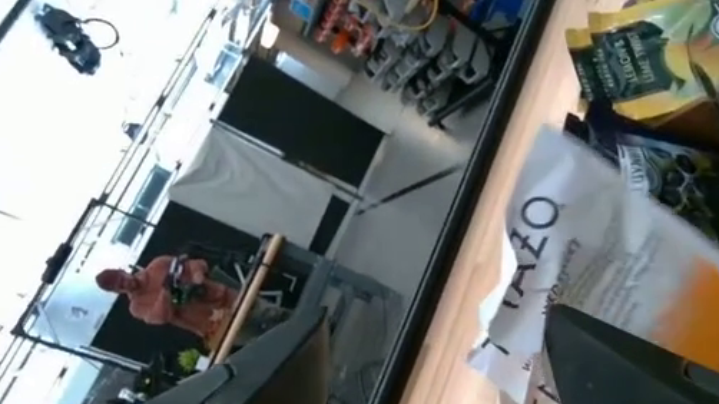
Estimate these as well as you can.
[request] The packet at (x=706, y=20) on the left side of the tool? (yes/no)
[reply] No.
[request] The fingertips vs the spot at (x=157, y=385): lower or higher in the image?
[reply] The fingertips are higher in the image.
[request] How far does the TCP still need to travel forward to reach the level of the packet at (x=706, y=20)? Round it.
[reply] That'd be 13 cm.
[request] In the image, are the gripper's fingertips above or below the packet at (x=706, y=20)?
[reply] In the image, the gripper's fingertips are below the packet at (x=706, y=20).
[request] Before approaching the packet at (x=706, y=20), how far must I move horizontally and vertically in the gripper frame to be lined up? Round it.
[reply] Move the gripper 13 cm right and 8 cm up.
